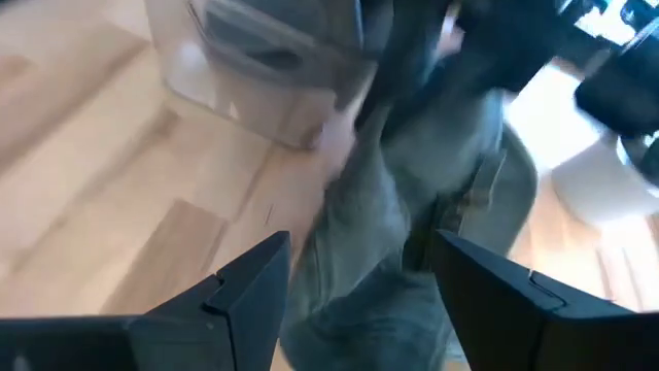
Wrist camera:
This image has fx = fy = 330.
Prompt: Of the surface at (205, 78) and the surface at (194, 36), which has the smaller depth?
Response: The surface at (194, 36).

Prompt: Of the surface at (279, 305) and the surface at (240, 31), which has the smaller depth?
Response: The surface at (279, 305).

Prompt: Of the surface at (97, 96) and the surface at (278, 36), which has the smaller depth?
Response: The surface at (278, 36).

Prompt: Say the depth of the surface at (89, 117). No need to be exact.
Response: About 23 centimetres.

